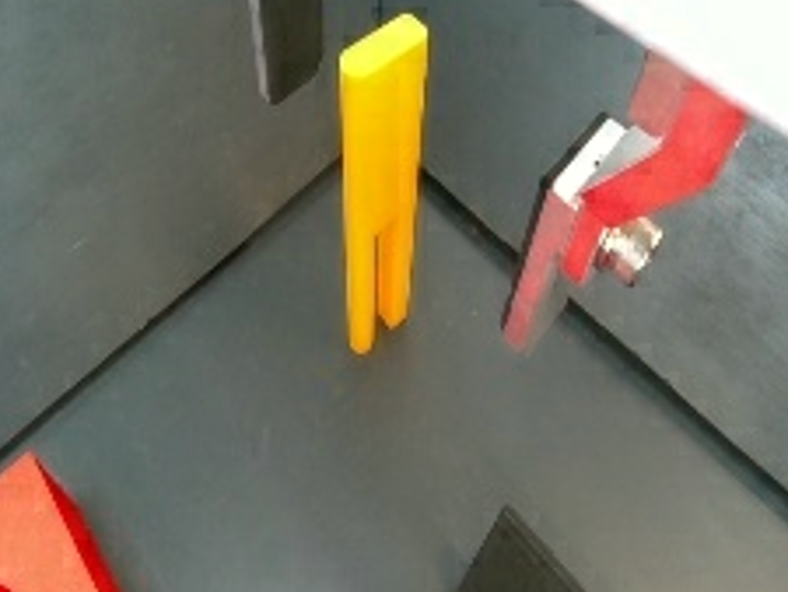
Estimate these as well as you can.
Measured end to end, the yellow bar seen at (x=379, y=183) is approximately 15.1 cm.
